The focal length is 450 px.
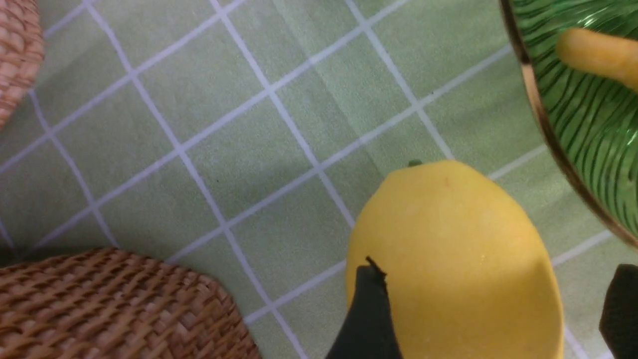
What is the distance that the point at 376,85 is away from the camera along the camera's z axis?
7.74 inches

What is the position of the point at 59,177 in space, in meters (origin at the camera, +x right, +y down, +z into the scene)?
(-0.128, -0.004, 0.221)

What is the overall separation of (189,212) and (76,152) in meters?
0.065

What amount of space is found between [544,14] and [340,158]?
0.098 meters

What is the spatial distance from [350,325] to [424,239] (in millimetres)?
36

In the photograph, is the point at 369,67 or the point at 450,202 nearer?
the point at 450,202

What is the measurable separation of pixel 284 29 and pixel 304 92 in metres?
0.031

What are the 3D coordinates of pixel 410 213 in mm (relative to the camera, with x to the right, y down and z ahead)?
(23, 7, 115)

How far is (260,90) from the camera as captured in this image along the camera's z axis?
210 millimetres

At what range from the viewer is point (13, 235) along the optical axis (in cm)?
22.3

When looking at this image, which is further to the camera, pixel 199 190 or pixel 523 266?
pixel 199 190

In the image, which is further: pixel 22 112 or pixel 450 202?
pixel 22 112

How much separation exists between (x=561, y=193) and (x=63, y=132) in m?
0.229

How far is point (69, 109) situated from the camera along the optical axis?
22.3 cm

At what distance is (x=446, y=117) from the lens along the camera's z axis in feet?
0.622

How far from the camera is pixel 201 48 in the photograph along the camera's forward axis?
0.215m

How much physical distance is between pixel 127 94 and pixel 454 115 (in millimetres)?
153

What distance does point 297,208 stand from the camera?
203 mm

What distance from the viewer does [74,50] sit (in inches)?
8.84

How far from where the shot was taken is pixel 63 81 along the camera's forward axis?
0.224 metres

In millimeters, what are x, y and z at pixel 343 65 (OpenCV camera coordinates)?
(9, -53, 201)
